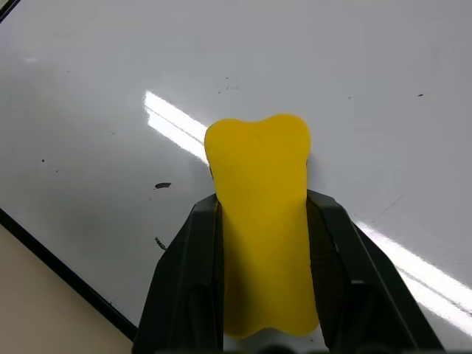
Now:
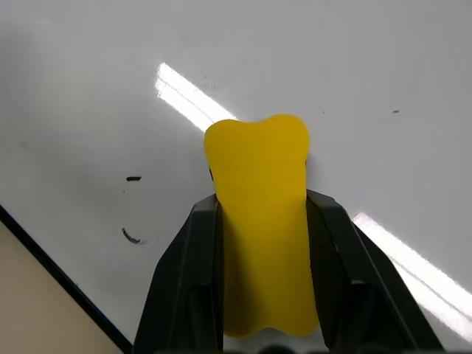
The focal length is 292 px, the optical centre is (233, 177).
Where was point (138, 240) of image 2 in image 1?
hidden
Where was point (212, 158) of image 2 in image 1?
moved
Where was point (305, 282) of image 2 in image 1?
moved
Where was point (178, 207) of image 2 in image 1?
hidden
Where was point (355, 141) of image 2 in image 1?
[411, 137]
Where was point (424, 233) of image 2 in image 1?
out of view
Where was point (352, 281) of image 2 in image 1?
on the gripper
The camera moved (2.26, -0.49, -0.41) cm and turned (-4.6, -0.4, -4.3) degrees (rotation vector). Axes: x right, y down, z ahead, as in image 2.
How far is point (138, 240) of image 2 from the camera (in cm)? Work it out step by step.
In image 1: hidden, so can't triangulate
Depth by eye ≈ 11.2 cm
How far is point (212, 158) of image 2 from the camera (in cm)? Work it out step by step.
In image 1: it moved, so can't triangulate
Depth by eye ≈ 9.3 cm
